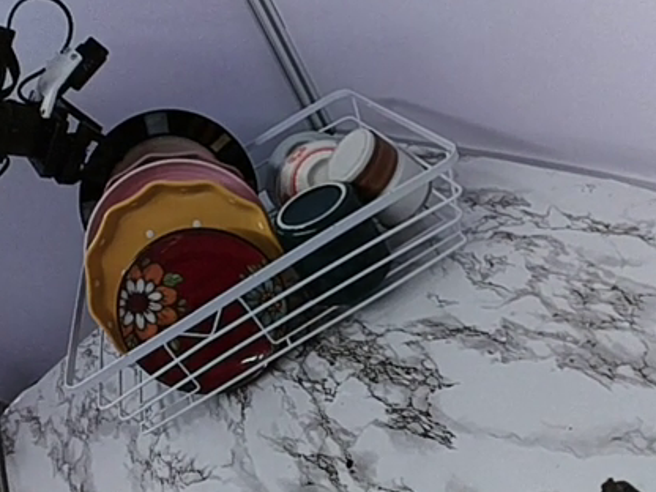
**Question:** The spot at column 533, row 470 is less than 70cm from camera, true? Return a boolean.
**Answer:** True

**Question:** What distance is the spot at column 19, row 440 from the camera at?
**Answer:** 61.1cm or so.

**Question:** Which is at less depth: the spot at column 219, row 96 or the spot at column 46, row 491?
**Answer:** The closer one is the spot at column 46, row 491.

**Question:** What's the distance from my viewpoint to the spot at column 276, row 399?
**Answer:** 47.8cm, roughly.

